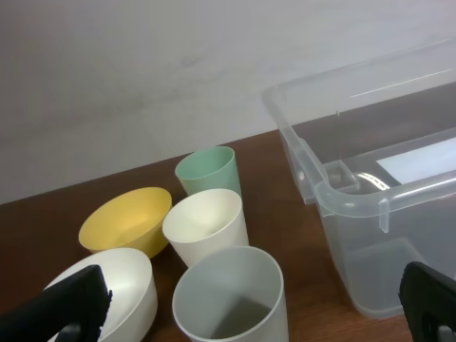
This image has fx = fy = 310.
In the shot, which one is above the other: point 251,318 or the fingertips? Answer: the fingertips
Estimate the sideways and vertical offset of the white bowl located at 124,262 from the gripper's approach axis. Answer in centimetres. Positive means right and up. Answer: -14.1, -15.8
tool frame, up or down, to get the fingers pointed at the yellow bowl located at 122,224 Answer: down
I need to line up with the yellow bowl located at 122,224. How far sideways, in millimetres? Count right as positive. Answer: -189
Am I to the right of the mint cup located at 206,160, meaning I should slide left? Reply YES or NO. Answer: YES
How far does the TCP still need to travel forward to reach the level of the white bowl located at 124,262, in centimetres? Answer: 18.0
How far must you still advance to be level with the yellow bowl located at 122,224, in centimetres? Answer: 28.2
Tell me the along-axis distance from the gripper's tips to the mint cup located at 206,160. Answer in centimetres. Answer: 29.6
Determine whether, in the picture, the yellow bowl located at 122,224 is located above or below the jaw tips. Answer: above
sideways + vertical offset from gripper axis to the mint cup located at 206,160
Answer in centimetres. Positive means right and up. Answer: -6.6, -9.1
